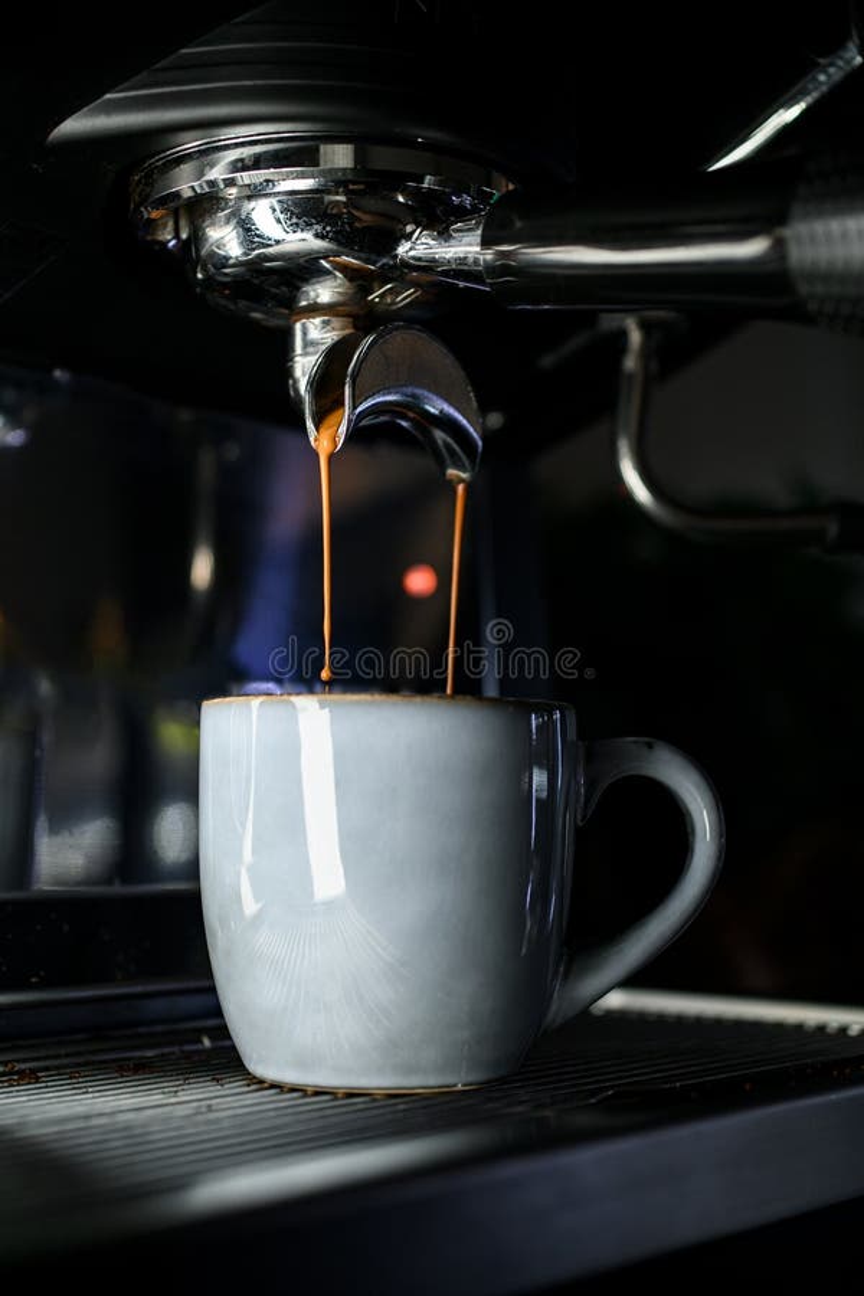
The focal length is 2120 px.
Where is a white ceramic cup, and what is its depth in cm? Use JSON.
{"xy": [412, 880], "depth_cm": 35.5}
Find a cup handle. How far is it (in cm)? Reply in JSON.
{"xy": [681, 894], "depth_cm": 38.6}
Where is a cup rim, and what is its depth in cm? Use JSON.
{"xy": [380, 699], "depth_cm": 35.7}
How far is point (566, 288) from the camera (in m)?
0.334
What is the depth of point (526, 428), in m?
0.495
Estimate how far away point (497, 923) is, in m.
0.363
